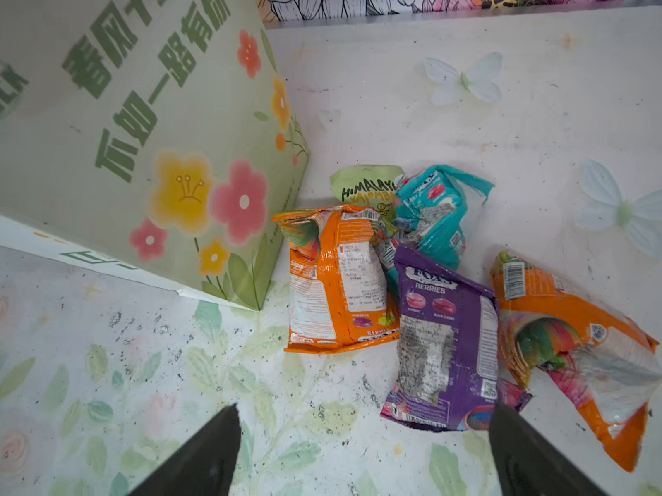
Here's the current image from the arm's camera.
If something moved straight from the lens to each object at the same pace, which trip, to the green packet at (363, 184) or the purple snack packet at (443, 395), would be slower? Return JSON.
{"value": "the green packet"}
Counting pixel rows from the top of the image, which of the orange-and-white packet at (344, 308) or the green packet at (363, 184) has the higher row index? Return JSON.
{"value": "the orange-and-white packet"}
